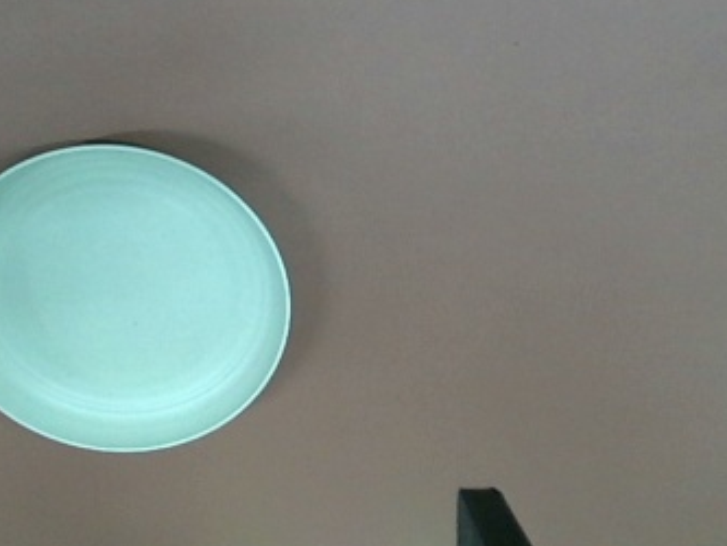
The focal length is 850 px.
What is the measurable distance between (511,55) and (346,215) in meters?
0.140

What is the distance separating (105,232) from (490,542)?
0.433 metres

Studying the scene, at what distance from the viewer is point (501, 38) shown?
0.500 metres

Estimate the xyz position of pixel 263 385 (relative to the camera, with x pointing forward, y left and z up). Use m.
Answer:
(0.560, 0.067, -0.073)

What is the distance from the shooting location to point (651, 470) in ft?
2.198

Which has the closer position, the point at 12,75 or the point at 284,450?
the point at 12,75

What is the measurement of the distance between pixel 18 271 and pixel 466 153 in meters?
0.295

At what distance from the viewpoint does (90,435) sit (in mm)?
573

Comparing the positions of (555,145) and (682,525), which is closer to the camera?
(555,145)

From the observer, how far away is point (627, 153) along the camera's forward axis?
0.545 metres

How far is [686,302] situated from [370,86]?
26.8 centimetres

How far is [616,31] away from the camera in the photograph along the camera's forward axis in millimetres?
507

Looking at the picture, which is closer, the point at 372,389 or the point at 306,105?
the point at 306,105

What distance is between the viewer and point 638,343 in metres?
0.614

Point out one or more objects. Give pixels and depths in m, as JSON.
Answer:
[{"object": "green plate", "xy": [114, 300], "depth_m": 0.544}]

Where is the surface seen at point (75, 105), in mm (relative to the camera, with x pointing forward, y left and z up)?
(487, 173, 100)

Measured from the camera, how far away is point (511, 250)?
1.864 ft

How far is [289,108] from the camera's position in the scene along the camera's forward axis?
1.655 feet
